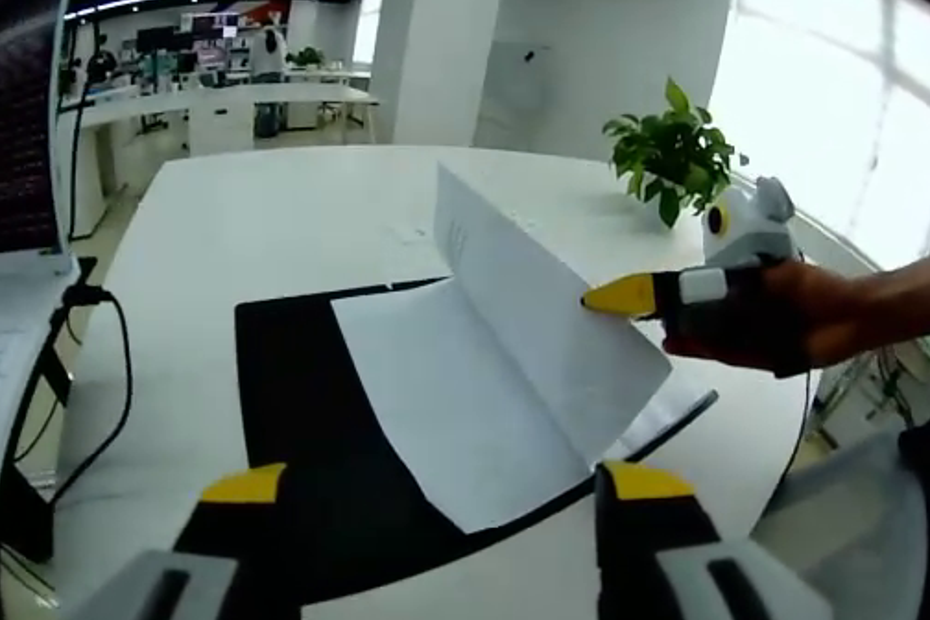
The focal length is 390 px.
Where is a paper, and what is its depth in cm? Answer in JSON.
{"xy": [502, 388], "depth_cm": 35.2}
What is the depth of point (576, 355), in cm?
27.8
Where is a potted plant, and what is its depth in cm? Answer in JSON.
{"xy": [674, 154], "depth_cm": 80.9}
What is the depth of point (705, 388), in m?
0.37
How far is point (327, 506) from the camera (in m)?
0.23
